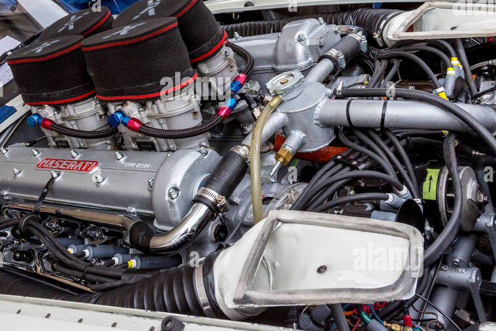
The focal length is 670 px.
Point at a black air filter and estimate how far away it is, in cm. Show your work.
Pixel: (138, 61)
Endpoints: (87, 65), (187, 57)
Span in pixels = √((187 - 87)² + (65 - 57)²) = 100 px
True span ≈ 17.3 cm
Distance = focal length · true span / span in pixels = 670 · 17.3 / 100 = 115.9 cm
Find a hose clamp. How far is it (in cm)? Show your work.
Pixel: (203, 290)
Endpoints: (198, 260), (208, 317)
Span in pixels = √((208 - 198)² + (317 - 260)²) = 58 px
True span ≈ 8.0 cm
Distance = focal length · true span / span in pixels = 670 · 8.0 / 58 = 92.4 cm
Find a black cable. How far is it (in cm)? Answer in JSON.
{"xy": [476, 130], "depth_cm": 96.5}
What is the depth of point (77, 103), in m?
1.290
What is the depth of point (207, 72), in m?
1.228
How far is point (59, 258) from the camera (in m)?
1.159
